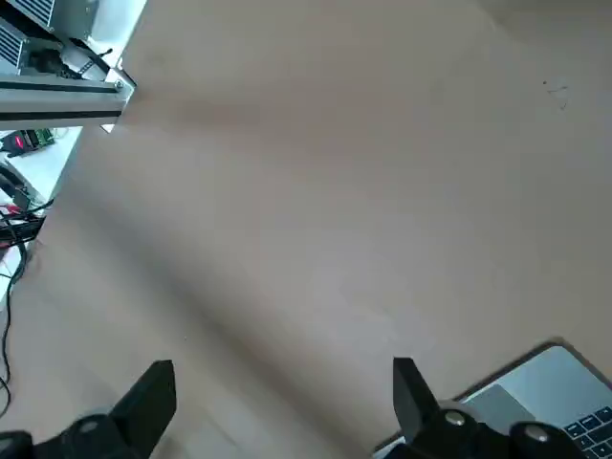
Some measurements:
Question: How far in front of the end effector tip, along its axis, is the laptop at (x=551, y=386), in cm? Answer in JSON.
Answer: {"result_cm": 25.0}

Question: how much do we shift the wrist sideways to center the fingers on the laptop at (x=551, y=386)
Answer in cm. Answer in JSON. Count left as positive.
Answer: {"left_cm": -28.7}

